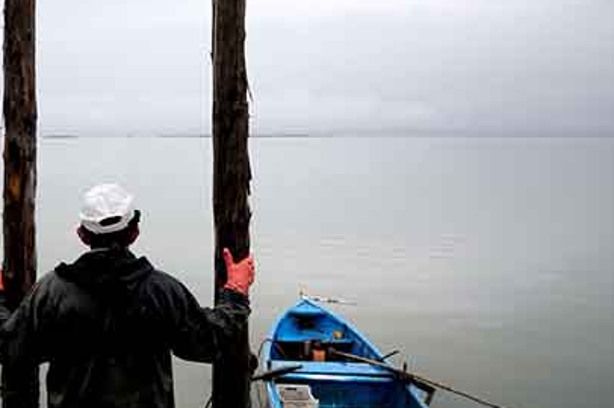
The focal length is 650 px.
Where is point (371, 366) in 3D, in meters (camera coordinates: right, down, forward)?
(0.94, 2.58, 10.55)

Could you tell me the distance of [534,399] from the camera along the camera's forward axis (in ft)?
47.2

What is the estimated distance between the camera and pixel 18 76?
14.1 feet

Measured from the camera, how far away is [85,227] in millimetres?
3454

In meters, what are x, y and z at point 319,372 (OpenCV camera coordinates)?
(0.15, 2.61, 10.13)

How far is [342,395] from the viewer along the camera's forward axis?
10.2 meters

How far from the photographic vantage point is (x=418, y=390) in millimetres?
10506

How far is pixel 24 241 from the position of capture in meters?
4.30

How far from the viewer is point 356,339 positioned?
12.3 metres

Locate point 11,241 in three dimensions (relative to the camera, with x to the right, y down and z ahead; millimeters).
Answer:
(-2060, 250, 4225)

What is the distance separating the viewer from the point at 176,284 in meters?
3.62

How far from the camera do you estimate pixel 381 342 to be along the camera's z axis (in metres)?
17.5

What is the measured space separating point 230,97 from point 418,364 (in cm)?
1259
